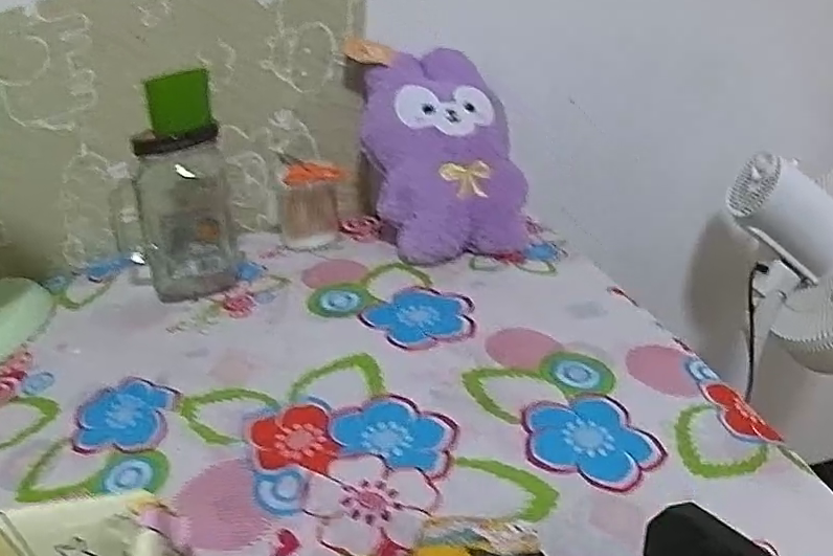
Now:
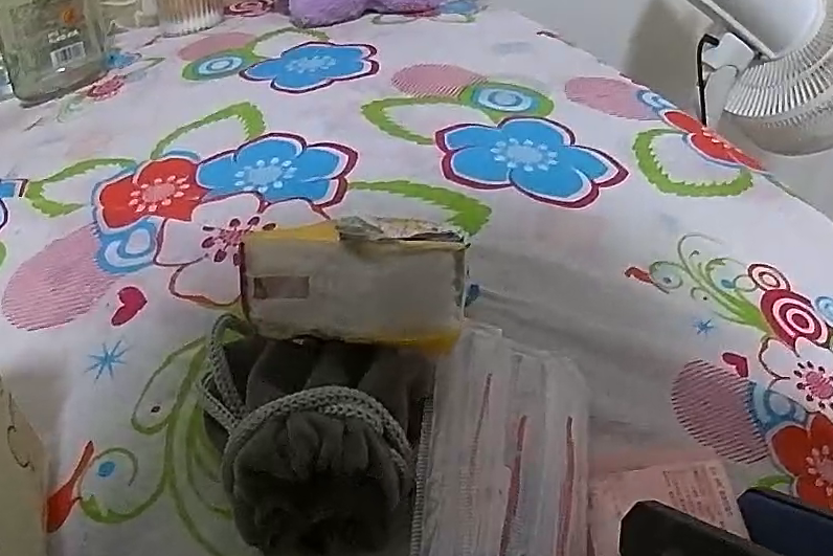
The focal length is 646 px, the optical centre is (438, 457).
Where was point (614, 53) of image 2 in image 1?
[675, 276]
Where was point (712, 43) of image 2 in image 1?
[762, 270]
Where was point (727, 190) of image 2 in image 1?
[745, 467]
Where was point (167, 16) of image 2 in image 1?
[290, 230]
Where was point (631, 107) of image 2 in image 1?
[678, 380]
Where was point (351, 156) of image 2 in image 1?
[454, 429]
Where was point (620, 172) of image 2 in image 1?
[661, 455]
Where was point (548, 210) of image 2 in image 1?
[602, 496]
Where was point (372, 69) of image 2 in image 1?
[469, 330]
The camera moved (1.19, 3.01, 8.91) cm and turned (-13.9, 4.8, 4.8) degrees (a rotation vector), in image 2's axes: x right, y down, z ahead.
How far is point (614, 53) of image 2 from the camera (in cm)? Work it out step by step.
Match in image 1: (675, 276)
Lens distortion: too large to triangulate
Depth ≈ 66.3 cm
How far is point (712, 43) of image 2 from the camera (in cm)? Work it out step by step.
Match in image 1: (762, 270)
Lens distortion: too large to triangulate
Depth ≈ 53.0 cm
